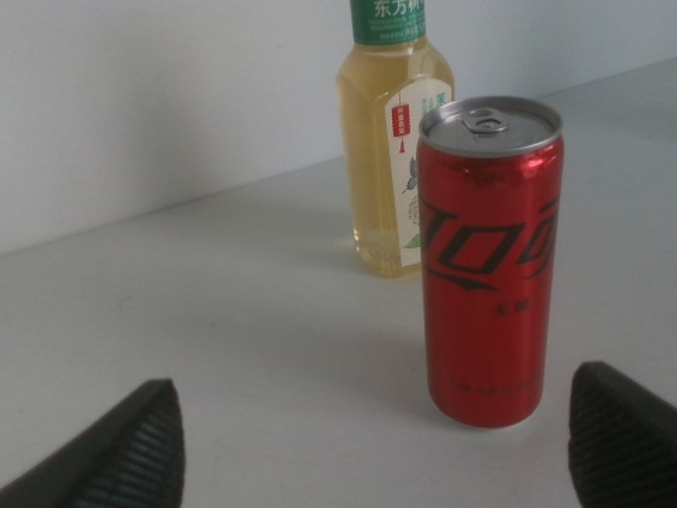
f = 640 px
what depth is point x=576, y=134 at
A. 58.6 cm
B. 116.6 cm
C. 14.8 cm
D. 29.4 cm
A
Not the pixel distance, the real one: how far is point x=138, y=218 from point x=576, y=134?
A. 12.1 cm
B. 6.7 cm
C. 22.0 cm
D. 39.7 cm
D
Is point x=416, y=275 farther from the camera than point x=435, y=122?
A. No
B. Yes
B
Answer this for the image: point x=195, y=432 closer to the camera than point x=648, y=194?
A. Yes
B. No
A
Not the pixel distance, the real one: how far is point x=416, y=275 from point x=264, y=110?
A. 21.9 cm
B. 14.3 cm
C. 9.3 cm
A
how about point x=138, y=218, is it farther than 90 cm from the camera
A. No
B. Yes
A
What's the depth of point x=264, y=110 in this frame?
A. 29.2 cm
B. 103.5 cm
C. 55.0 cm
D. 15.5 cm
C
